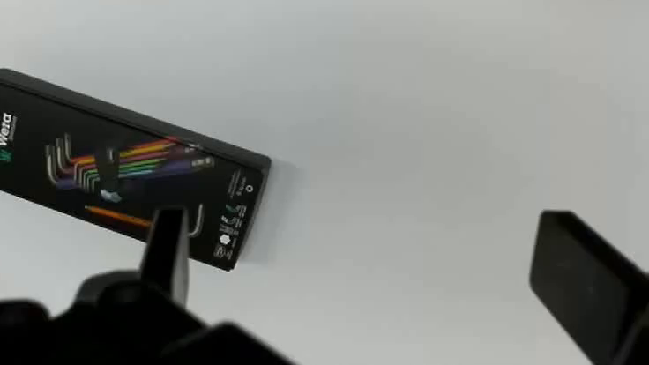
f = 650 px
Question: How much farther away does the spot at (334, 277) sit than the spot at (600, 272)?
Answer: 42.8 centimetres

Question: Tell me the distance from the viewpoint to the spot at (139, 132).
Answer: 50.2 centimetres

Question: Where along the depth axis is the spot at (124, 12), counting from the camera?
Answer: 50.3 centimetres

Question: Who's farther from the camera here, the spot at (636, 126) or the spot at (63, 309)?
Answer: The spot at (63, 309)

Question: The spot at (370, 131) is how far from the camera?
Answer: 52.4 centimetres

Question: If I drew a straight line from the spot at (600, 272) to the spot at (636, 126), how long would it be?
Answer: 41.5 centimetres

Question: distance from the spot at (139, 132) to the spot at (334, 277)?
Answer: 20.8 centimetres

